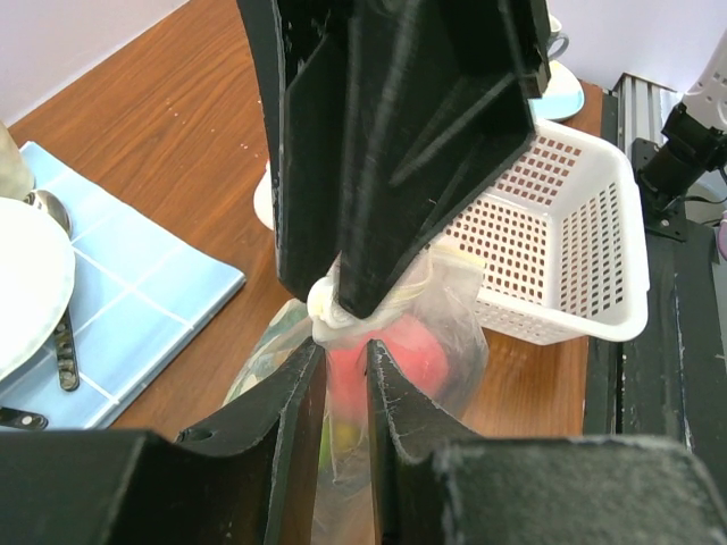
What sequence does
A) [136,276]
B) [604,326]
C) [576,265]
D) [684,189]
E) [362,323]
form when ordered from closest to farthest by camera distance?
[362,323], [604,326], [136,276], [576,265], [684,189]

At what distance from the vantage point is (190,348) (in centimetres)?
39.9

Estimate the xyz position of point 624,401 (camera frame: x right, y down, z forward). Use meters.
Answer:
(0.251, 0.124, 0.435)

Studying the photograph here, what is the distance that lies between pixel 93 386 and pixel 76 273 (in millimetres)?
121

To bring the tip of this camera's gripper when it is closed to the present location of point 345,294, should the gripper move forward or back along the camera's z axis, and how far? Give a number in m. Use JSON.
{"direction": "back", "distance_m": 0.028}

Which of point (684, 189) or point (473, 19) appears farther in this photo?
point (684, 189)

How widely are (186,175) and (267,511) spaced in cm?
50.7

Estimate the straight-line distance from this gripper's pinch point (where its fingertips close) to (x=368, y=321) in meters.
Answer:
0.01

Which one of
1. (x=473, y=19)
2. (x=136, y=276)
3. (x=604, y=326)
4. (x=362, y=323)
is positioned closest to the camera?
(x=473, y=19)

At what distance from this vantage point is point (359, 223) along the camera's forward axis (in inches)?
4.54

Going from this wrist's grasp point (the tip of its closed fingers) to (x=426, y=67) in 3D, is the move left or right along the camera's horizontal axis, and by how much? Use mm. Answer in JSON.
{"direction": "right", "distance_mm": 23}

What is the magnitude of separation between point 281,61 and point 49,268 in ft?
1.20

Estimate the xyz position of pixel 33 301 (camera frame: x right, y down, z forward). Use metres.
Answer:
(-0.281, 0.021, 0.365)

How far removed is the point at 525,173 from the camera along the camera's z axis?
53.6 centimetres

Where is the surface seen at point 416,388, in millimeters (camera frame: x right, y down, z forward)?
(10, 26, 101)

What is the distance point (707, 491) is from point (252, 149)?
577mm

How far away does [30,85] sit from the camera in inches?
20.64

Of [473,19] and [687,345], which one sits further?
[687,345]

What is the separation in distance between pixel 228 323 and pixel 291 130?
32.6 centimetres

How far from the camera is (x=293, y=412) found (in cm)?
8.9

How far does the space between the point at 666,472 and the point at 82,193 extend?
561 millimetres

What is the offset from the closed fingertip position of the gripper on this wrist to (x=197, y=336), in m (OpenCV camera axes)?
(-0.152, 0.031, 0.257)

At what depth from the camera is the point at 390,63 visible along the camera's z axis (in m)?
0.10

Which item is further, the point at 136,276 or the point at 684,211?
the point at 684,211

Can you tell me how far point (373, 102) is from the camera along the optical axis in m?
0.11

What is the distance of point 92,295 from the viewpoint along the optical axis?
0.41 metres

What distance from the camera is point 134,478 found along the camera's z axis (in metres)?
0.04
